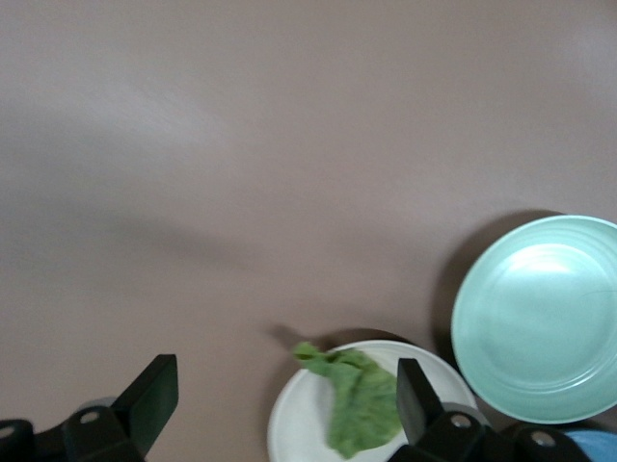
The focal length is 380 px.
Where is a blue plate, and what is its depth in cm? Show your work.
Location: (534, 318)
Opposite edges: (534, 221), (534, 422)
Size in the image = 422 − 221 = 201 px
Physical size ≈ 19.0 cm
Depth = focal length × physical size / size in the image = 380 × 19.0 / 201 = 35.9 cm
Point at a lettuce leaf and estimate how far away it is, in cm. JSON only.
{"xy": [364, 423], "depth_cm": 36.2}
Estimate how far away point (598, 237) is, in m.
0.333
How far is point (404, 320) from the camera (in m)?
0.361
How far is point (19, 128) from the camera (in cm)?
33.5
